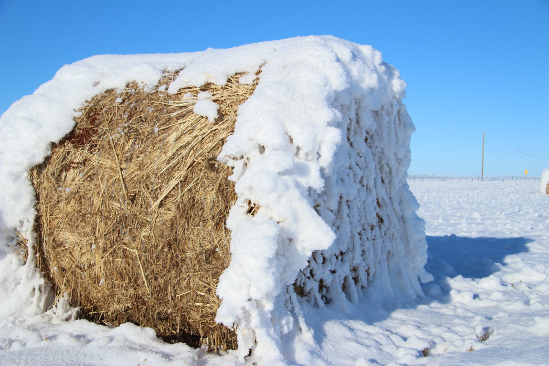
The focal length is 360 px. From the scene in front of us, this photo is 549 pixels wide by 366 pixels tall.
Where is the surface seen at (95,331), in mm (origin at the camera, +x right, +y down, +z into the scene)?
(-1188, 990, 2361)

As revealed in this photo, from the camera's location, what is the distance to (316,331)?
207 centimetres

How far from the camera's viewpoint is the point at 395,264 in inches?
122

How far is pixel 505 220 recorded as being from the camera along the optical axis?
7.22 meters

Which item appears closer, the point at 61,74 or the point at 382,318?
the point at 382,318

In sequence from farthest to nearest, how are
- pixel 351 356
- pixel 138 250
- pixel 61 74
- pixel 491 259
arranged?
pixel 491 259
pixel 61 74
pixel 138 250
pixel 351 356

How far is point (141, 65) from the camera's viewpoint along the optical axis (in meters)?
2.77

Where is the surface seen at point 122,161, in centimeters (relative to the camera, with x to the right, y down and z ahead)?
(-102, -14, 239)

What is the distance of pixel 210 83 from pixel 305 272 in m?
1.43

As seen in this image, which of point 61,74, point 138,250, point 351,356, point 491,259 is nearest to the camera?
point 351,356

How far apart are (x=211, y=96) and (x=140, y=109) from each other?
0.56 m

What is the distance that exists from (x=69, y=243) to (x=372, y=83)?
8.13 ft

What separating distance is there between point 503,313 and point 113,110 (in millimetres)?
3225

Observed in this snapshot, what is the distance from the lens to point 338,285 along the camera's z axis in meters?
2.46

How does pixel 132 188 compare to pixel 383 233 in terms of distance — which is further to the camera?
pixel 383 233

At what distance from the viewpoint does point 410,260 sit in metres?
3.19

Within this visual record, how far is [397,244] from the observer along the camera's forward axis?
3.16 meters

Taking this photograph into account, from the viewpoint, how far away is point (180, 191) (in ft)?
7.25

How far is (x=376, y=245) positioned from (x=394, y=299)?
44 cm

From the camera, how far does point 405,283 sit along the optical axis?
3.03 metres

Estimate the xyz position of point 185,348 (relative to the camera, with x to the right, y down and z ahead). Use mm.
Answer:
(-536, 997, 2137)

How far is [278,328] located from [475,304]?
1.90 meters

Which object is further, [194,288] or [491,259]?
[491,259]
